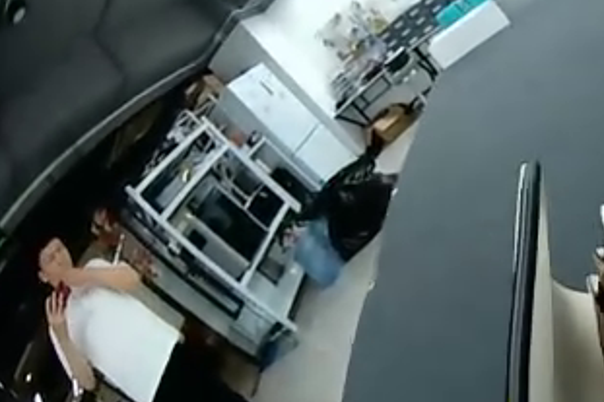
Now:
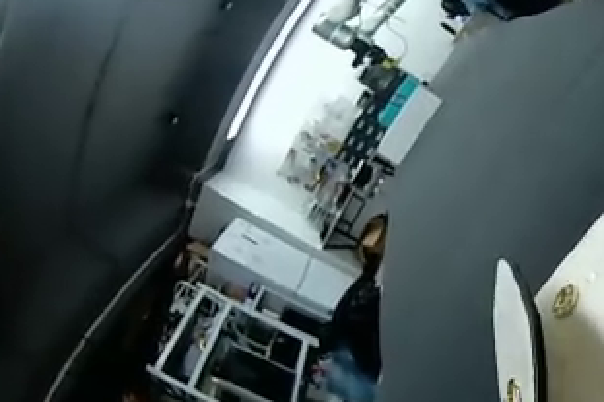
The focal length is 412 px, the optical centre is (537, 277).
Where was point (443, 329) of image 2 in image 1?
[458, 265]
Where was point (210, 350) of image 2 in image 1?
[193, 186]
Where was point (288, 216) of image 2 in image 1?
[311, 77]
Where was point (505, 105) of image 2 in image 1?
[584, 61]
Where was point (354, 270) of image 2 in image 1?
[356, 148]
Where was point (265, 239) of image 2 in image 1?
[281, 93]
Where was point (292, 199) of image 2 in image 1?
[321, 61]
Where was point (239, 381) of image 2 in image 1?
[212, 224]
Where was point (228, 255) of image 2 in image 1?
[240, 97]
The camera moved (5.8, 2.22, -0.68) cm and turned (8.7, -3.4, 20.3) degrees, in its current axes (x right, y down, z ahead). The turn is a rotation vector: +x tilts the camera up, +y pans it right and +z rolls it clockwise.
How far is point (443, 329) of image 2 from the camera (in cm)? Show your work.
Same point in image 1: (458, 265)
Lens distortion: small
With the camera's turn undone = (458, 265) rotated by (-8.7, 3.4, -20.3) degrees = (494, 350)
Parallax in x = 494 - 443 = 51 px
Pixels from centre = 494 - 537 = -43 px
Depth = (focal length * move right - pixels from centre * move ahead) / parallax = (412 * 5.8 - (-43) * (-0.68)) / 51 = (2389.6 - 29.24) / 51 = 2360.36 / 51 = 46.3 cm
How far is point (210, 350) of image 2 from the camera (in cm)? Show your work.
Same point in image 1: (193, 186)
Lens distortion: too large to triangulate
Estimated depth: about 280.7 cm
